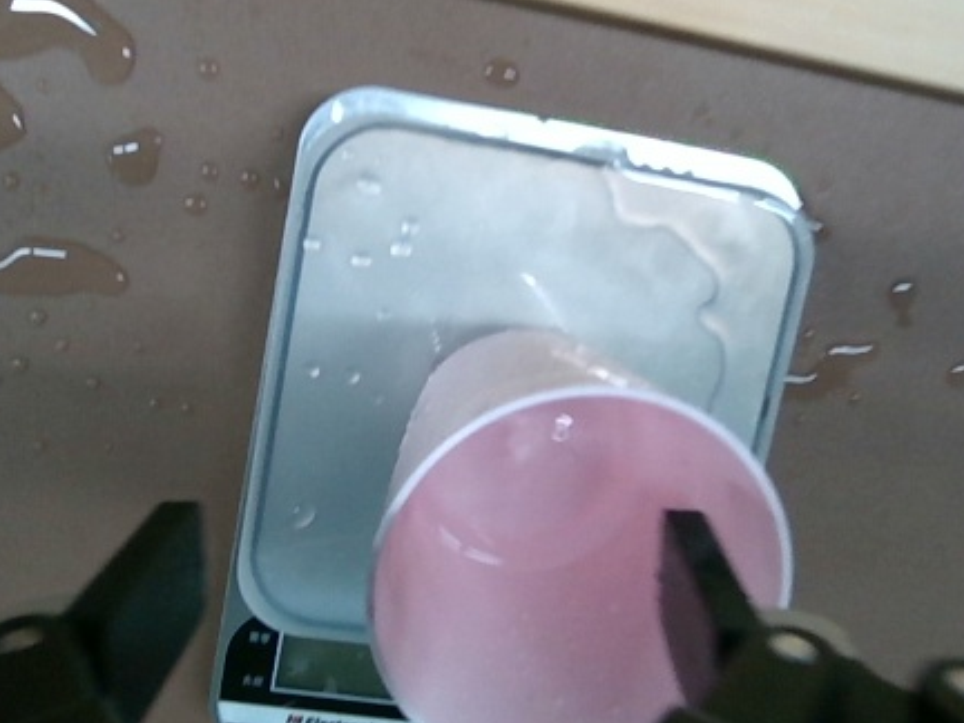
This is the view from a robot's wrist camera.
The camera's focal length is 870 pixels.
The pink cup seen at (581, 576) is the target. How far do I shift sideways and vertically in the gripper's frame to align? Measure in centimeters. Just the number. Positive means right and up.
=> 3.4, -2.6
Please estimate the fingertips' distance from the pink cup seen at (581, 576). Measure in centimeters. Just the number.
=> 6.2
